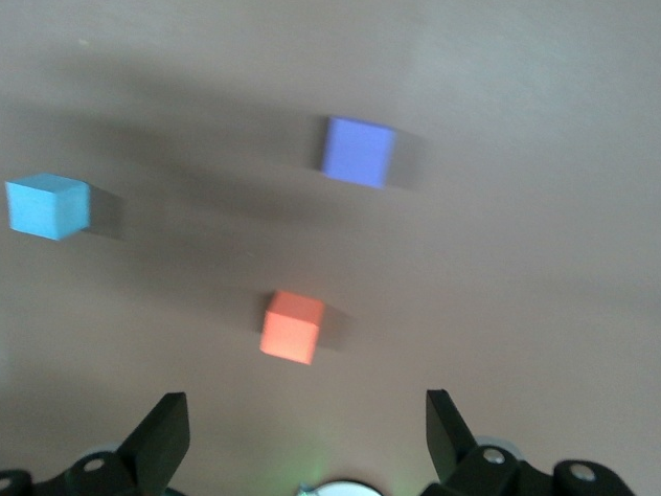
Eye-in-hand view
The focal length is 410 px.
Of the point at [211, 312] and the point at [37, 404], the one farther from the camera is the point at [37, 404].
Going straight from the point at [275, 113] to the point at [447, 442] covers 16.5 in.
In camera coordinates, the point at [73, 430] has a depth of 28.1 in.
Of the point at [447, 442] and the point at [154, 29], the camera is closer to the point at [447, 442].
From where the picture was taken, the point at [27, 106] is about 19.9 in away.
Measured point to point, the point at [211, 312] and the point at [27, 106] are 13.7 in apart.
